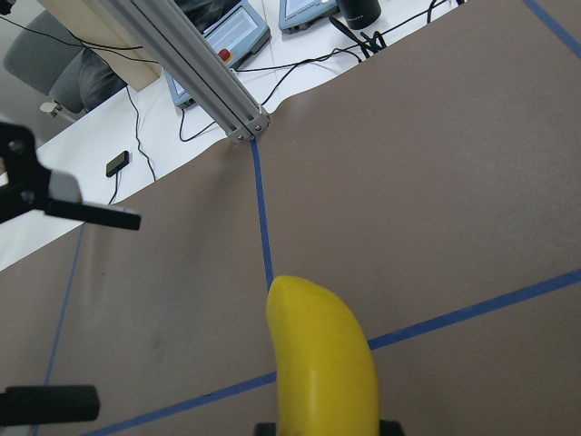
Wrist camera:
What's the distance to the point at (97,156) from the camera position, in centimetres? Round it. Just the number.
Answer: 119
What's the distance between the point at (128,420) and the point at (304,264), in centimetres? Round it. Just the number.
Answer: 28
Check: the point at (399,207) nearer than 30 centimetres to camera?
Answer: No
